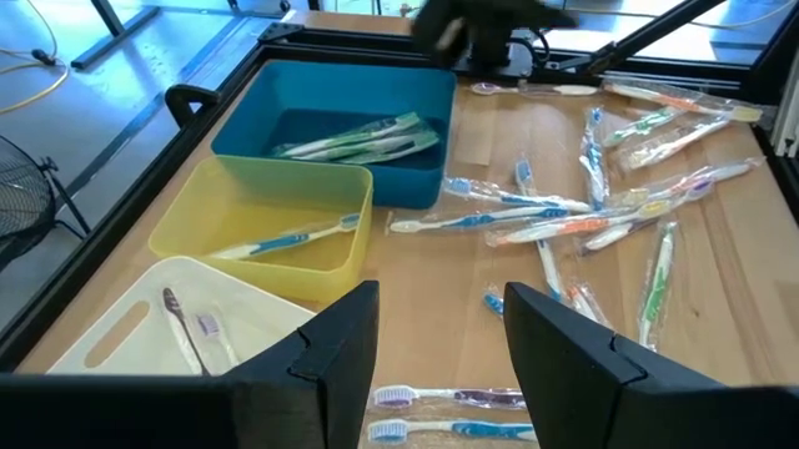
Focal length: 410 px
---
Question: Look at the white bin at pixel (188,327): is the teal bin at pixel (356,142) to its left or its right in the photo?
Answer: Right.

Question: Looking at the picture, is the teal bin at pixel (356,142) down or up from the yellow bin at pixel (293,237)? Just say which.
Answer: Up.

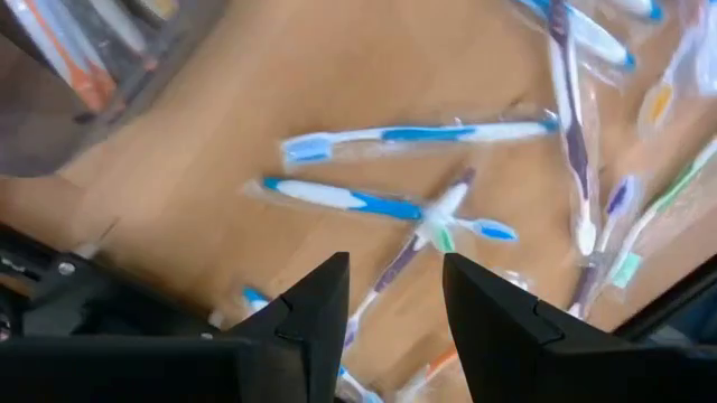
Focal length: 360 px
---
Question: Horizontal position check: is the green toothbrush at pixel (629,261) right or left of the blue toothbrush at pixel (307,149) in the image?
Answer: Right.

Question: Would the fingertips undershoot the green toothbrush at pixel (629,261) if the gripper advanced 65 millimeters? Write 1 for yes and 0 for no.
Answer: 1

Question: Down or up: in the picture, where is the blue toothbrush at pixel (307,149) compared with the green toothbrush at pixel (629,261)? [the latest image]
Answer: Up.

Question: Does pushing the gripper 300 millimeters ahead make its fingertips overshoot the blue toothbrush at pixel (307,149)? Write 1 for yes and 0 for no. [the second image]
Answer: 1

